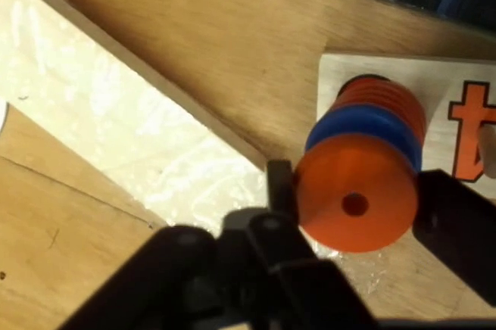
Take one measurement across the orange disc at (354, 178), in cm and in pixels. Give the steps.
Actual size: about 3.5 cm
Edges: (351, 134), (361, 251)
Size in the image = sqrt((361 - 351)^2 + (251 - 134)^2) = 117 px
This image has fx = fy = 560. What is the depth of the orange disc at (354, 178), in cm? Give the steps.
Depth = focal length * actual size / size in the image = 560 * 3.5 / 117 = 16.8 cm
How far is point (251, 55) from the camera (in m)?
0.246
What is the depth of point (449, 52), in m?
0.221
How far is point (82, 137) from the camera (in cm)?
25.2
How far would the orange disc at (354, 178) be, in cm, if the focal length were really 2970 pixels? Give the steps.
Depth = focal length * actual size / size in the image = 2970 * 3.5 / 117 = 88.8 cm
